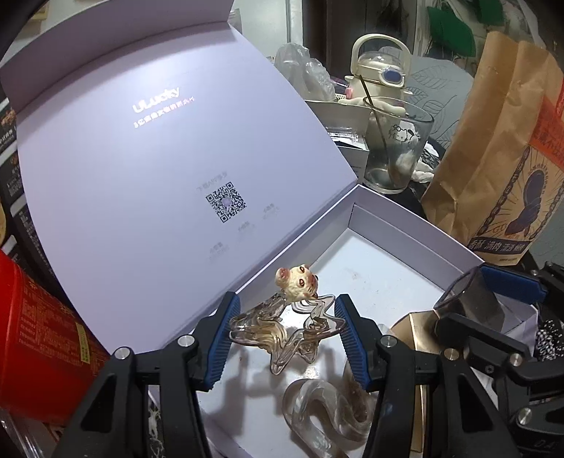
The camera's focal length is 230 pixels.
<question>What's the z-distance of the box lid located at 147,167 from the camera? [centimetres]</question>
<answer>Depth: 10.9 centimetres.</answer>
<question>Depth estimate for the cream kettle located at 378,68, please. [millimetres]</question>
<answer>The cream kettle located at 378,68 sits about 235 millimetres away.</answer>
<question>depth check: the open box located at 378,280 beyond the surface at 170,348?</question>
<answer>yes</answer>
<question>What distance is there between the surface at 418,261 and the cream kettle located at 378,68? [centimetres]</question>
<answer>Approximately 26.3 centimetres.</answer>
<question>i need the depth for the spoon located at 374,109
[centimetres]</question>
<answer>Around 19.8 centimetres.</answer>
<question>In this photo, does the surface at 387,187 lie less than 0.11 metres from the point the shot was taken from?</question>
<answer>no</answer>
